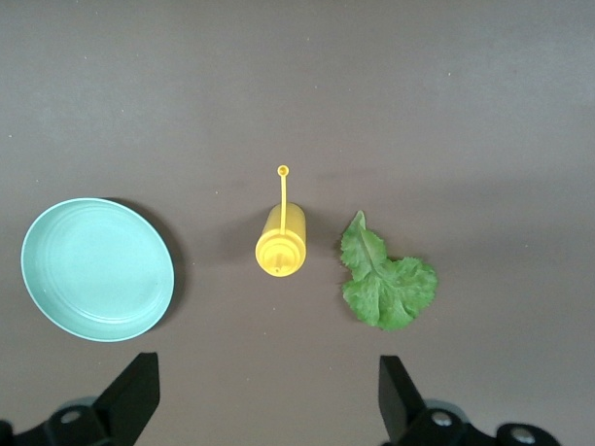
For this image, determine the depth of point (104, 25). 44 centimeters.
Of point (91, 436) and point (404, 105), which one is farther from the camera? Point (404, 105).
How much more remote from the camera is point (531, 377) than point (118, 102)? 8 centimeters.
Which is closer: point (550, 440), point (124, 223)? Point (550, 440).
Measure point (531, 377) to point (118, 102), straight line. 67 centimeters.
